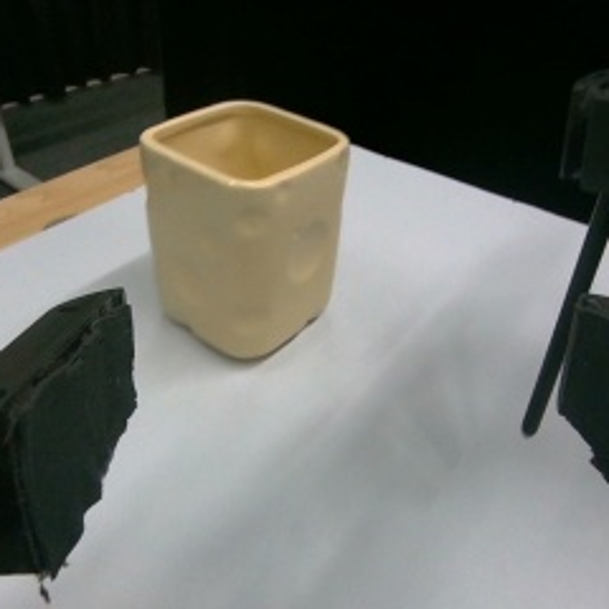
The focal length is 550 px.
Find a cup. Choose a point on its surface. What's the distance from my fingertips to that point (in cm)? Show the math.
Where the fingertips would meet: pixel (344, 341), depth ≈ 11.4 cm
Cup: pixel (247, 163), depth ≈ 32.2 cm
Ahead = object depth - fingertip depth = 32.2 - 11.4 = 20.8 cm
Right of the fingertips ≈ -3.9 cm
Down from the fingertips ≈ -9.0 cm
Straight-line distance = √(ahead² + right² + down²) = √(20.8² + (-3.9)² + (-9.0)²) = 23.0 cm
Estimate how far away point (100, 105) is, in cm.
218.1
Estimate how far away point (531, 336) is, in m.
0.337
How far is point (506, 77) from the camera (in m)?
0.763
